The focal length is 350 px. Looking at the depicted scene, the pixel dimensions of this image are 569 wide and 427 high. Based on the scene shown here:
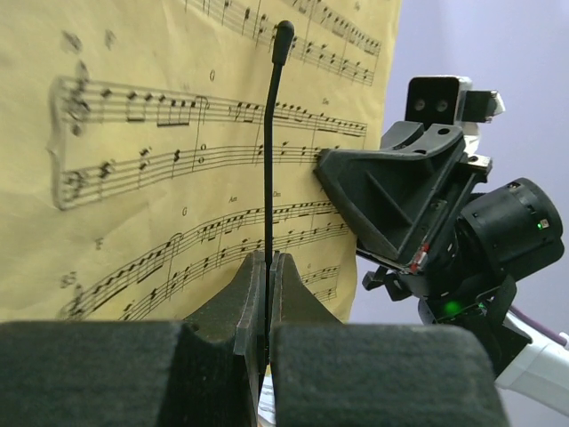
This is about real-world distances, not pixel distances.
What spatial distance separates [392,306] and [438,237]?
68.3cm

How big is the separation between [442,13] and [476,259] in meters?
0.66

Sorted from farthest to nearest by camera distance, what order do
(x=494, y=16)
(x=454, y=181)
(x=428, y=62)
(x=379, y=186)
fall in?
1. (x=428, y=62)
2. (x=494, y=16)
3. (x=454, y=181)
4. (x=379, y=186)

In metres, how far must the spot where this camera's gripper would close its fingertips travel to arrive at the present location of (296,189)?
0.04

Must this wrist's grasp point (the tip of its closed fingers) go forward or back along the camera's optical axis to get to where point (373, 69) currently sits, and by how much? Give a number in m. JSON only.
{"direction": "forward", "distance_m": 0.027}

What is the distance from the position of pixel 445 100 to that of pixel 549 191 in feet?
1.72

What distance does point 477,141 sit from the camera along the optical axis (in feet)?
0.86

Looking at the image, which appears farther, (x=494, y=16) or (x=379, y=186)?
(x=494, y=16)

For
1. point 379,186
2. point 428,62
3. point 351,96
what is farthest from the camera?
point 428,62

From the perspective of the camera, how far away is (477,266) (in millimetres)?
290

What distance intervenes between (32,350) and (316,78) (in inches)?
5.52

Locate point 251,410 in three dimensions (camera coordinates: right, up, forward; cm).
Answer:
(-0.8, -4.2, 7.6)

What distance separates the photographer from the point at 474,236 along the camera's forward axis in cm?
27.4

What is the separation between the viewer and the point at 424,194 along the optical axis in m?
0.21

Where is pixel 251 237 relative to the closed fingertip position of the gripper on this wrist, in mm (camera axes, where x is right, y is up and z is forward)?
(-9, 10, 2)

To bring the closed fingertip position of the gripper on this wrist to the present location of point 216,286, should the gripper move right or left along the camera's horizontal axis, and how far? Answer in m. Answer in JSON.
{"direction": "left", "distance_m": 0.023}

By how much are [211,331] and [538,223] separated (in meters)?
0.29

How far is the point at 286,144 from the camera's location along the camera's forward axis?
0.481 ft

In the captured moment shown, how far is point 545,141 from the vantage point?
63.3 centimetres

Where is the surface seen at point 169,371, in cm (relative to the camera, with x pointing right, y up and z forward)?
(-1.1, -1.4, 3.2)

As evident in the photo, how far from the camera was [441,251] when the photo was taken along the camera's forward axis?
248 millimetres

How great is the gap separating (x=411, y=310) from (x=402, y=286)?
0.57 meters

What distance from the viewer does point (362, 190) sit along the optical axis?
18.8cm

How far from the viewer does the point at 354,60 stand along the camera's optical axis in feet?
0.53

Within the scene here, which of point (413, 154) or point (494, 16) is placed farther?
point (494, 16)

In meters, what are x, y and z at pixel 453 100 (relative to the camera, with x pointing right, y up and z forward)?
(0.123, 0.086, 0.255)

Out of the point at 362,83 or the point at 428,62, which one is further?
the point at 428,62
